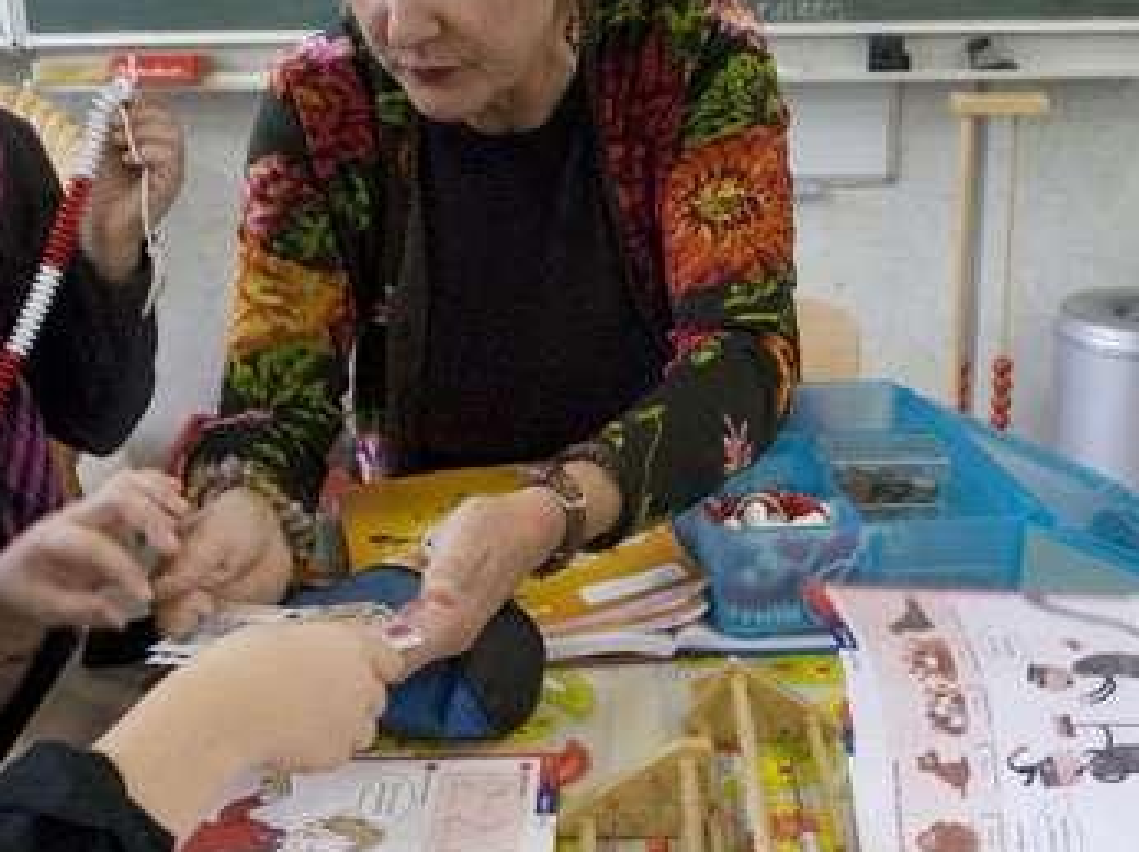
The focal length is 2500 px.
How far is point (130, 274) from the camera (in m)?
1.734
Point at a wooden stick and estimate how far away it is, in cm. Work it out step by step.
Pixel: (969, 222)
Endpoints: (949, 399), (992, 93)
Apparent size = sqrt((992 - 949)^2 + (399 - 93)^2) = 309 px
Actual size: about 37.3 cm
Distance from the camera = focal length * actual size / apparent size = 2500 * 37.3 / 309 = 301.8 cm
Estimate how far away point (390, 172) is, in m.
1.772
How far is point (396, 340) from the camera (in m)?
1.805
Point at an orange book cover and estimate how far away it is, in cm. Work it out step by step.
Pixel: (548, 597)
Endpoints: (340, 501), (696, 577)
Apparent size = sqrt((696 - 340)^2 + (577 - 501)^2) = 364 px
Actual size: about 24.2 cm
Distance from the camera = focal length * actual size / apparent size = 2500 * 24.2 / 364 = 166.2 cm
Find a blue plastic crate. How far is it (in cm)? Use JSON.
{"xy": [943, 534], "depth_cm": 160.5}
